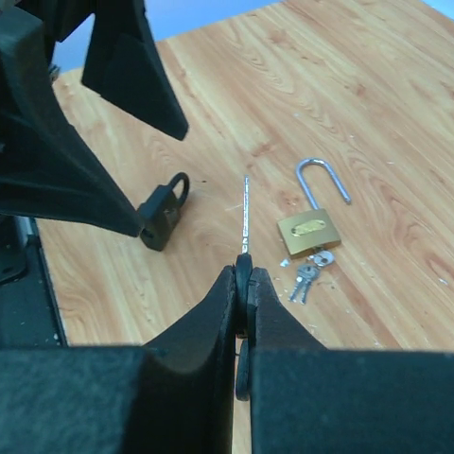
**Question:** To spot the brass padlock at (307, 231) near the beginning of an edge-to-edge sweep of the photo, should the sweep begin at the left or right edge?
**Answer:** Right.

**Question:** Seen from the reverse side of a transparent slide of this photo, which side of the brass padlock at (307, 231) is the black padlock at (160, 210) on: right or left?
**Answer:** Right.

